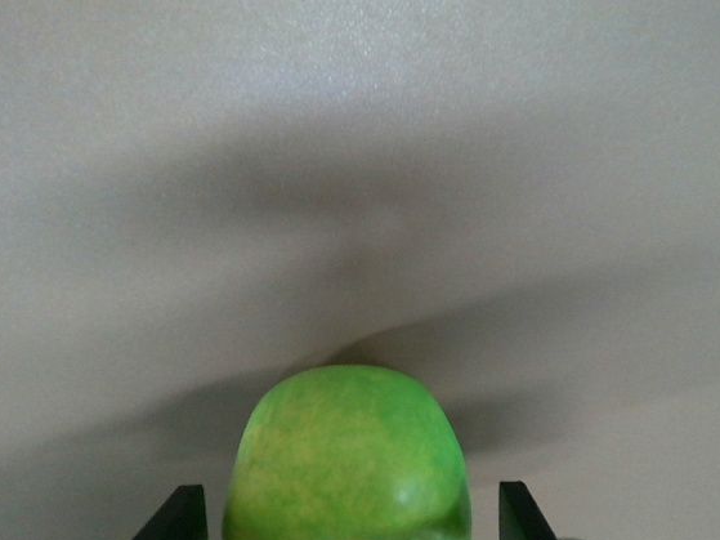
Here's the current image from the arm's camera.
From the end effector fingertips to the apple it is 3cm.
